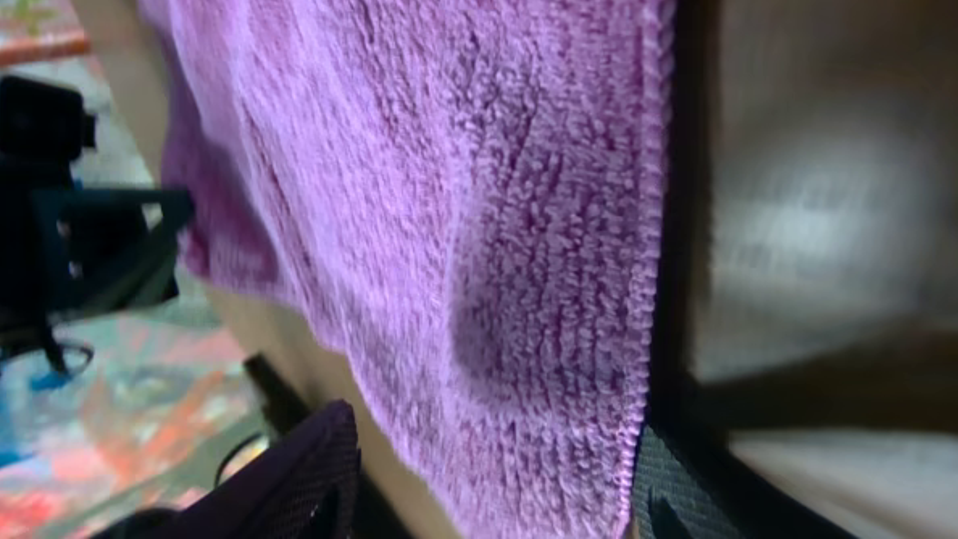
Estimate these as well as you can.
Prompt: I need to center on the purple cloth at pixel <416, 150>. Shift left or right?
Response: Confirmed: left.

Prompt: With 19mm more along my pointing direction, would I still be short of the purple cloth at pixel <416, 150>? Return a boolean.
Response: True

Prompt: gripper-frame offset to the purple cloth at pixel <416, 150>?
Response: Go 16mm left, 42mm up and 41mm forward.

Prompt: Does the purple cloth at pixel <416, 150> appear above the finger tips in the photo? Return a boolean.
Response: True.

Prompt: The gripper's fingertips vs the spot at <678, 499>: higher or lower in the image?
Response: In the image, the gripper's fingertips appear higher than the spot at <678, 499>.

